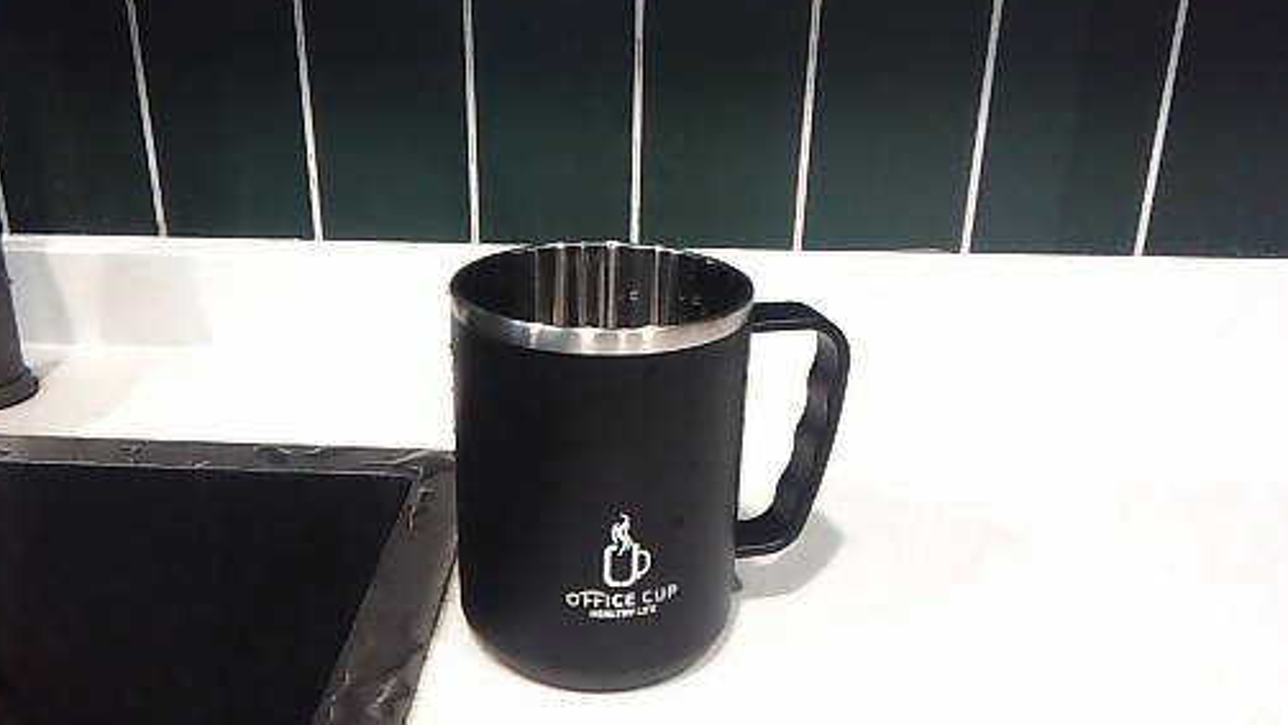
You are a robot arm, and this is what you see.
the mug width estimate	11.4 centimeters
larger camera distance the mug or the sink	the sink
